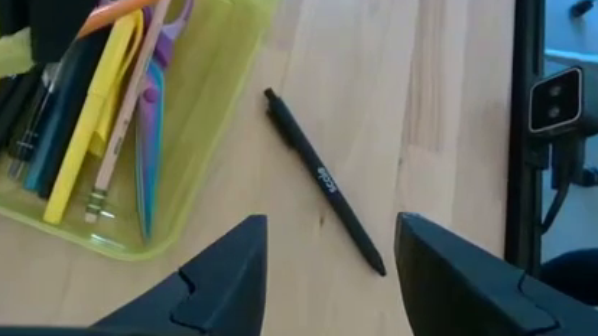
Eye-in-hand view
A straight line from the yellow marker at column 91, row 118 to the spot at column 162, row 95 would be 45 mm long.
The straight-line distance between the spot at column 343, row 231 and the spot at column 318, row 330 is 64 mm.
Looking through the camera, the spot at column 162, row 95 is about 281 mm away.
